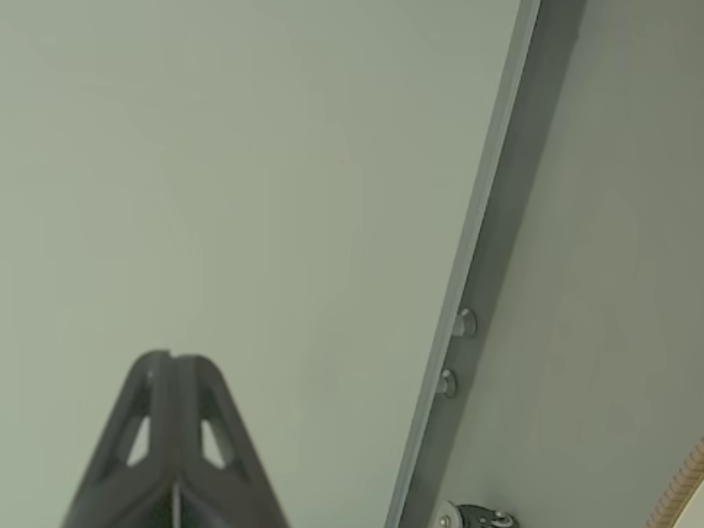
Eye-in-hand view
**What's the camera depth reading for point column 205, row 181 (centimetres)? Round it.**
approx. 70 centimeters

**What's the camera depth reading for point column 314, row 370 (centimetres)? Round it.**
approx. 84 centimeters

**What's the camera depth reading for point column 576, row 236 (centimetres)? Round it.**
approx. 79 centimeters

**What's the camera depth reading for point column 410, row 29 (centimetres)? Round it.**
approx. 70 centimeters

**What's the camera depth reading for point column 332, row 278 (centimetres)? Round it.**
approx. 79 centimeters

